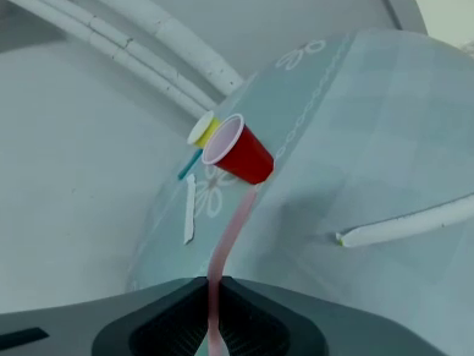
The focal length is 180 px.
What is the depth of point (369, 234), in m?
0.10
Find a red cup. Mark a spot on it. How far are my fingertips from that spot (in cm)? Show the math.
Where the fingertips would meet: pixel (202, 273), depth ≈ 10.7 cm
Red cup: pixel (232, 148), depth ≈ 19.4 cm
Forward = object depth − fingertip depth = 19.4 − 10.7 = 8.7 cm
Right of the fingertips ≈ 2.7 cm
Down from the fingertips ≈ -9.3 cm
Distance = √(forward² + right² + down²) = √(8.7² + 2.7² + (-9.3)²) = 13.0 cm
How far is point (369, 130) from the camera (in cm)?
14.5
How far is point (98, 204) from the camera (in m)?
0.66
